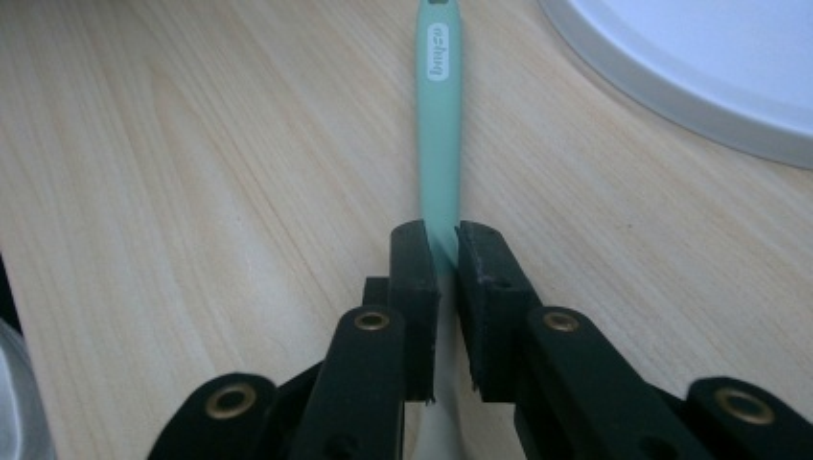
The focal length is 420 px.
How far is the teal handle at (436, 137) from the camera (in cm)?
11.3
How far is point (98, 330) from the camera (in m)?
0.119
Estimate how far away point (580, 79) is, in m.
0.143
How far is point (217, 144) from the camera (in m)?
0.142
